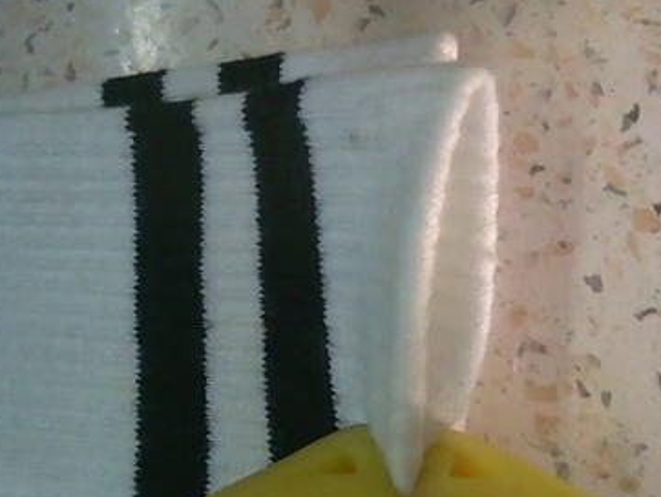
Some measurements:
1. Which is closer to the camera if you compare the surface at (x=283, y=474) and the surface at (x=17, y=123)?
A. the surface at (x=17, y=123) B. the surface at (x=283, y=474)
B
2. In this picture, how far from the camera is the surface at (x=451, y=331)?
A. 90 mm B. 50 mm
A
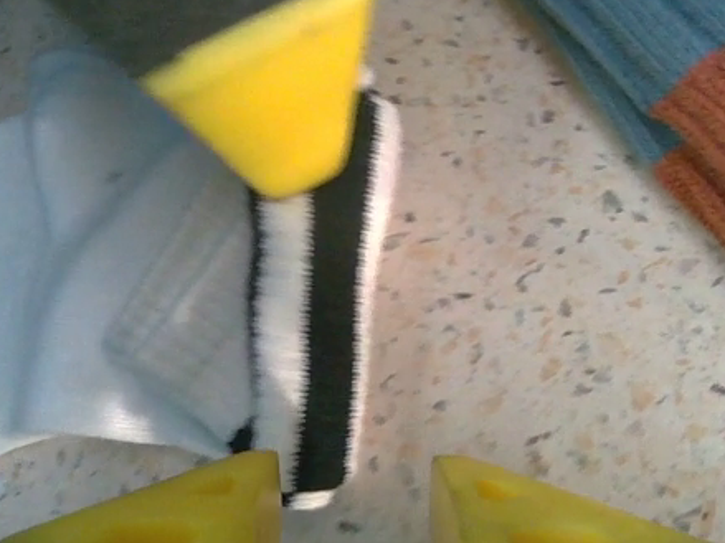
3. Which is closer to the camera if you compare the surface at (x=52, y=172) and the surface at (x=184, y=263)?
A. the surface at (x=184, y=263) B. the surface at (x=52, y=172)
A
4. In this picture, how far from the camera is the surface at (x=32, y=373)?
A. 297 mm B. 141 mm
B
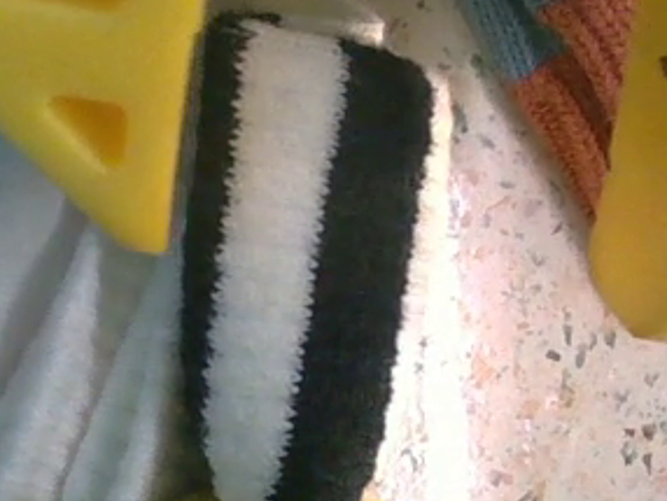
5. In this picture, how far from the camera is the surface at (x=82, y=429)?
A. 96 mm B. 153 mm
A
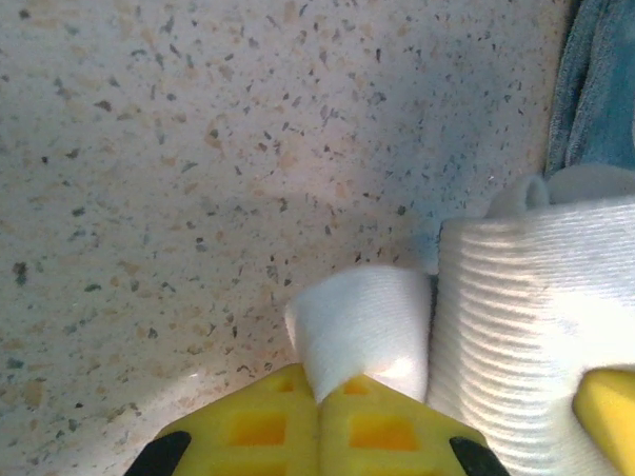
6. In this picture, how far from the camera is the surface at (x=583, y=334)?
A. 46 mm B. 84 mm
B
